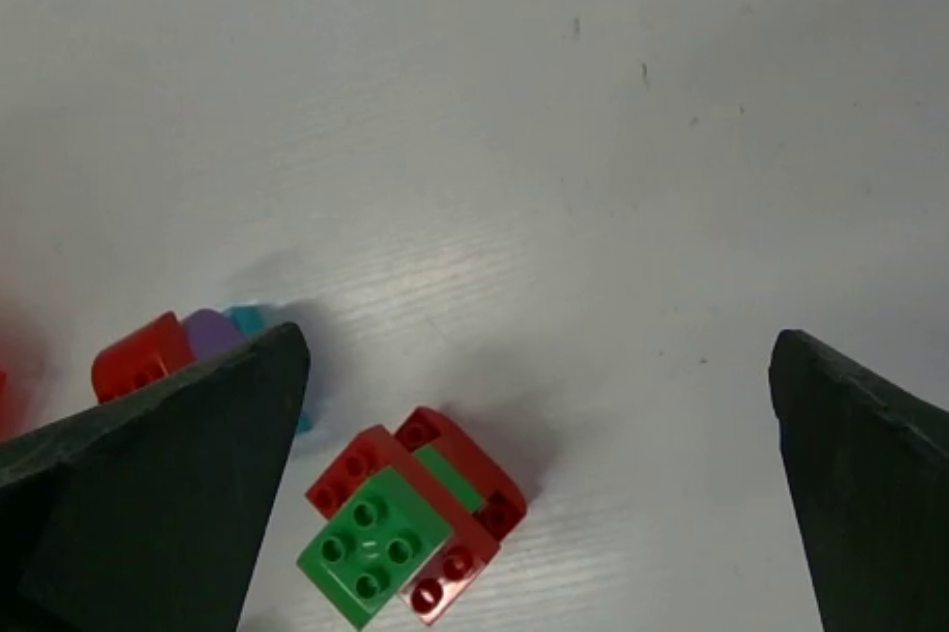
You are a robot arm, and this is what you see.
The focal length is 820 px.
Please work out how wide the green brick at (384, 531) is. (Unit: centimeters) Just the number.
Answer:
3.1
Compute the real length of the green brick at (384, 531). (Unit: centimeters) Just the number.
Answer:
4.3
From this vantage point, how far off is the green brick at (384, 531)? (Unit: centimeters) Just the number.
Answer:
26.1
